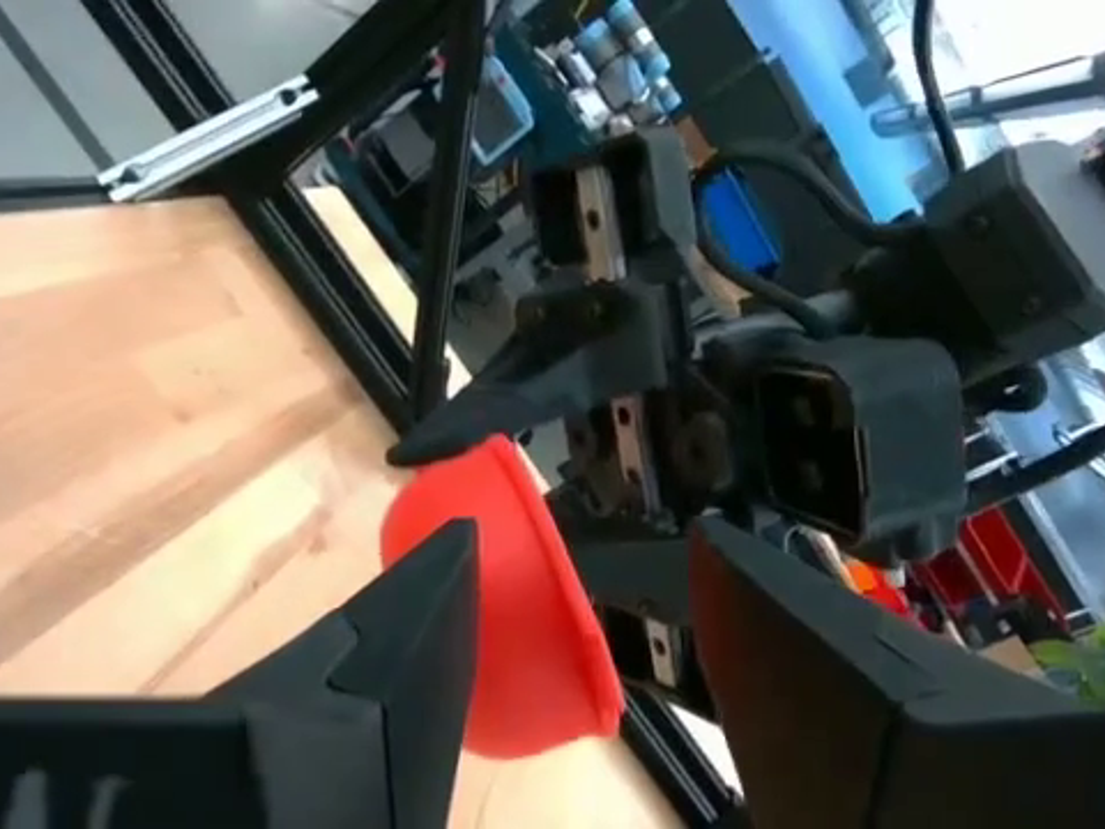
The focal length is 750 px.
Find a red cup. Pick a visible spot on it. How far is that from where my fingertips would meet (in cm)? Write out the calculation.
Where the fingertips would meet: at (579, 547), depth ≈ 10.9 cm
Red cup: at (546, 689), depth ≈ 14.2 cm
Ahead = object depth - fingertip depth = 14.2 - 10.9 = 3.3 cm
Right of the fingertips ≈ -0.3 cm
Down from the fingertips ≈ 3.3 cm
Total distance = sqrt(ahead^2 + right^2 + down^2) = sqrt(3.3^2 + (-0.3)^2 + 3.3^2) = 4.7 cm
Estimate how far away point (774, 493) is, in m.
0.20
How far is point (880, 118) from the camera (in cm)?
429.1
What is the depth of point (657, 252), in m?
0.20
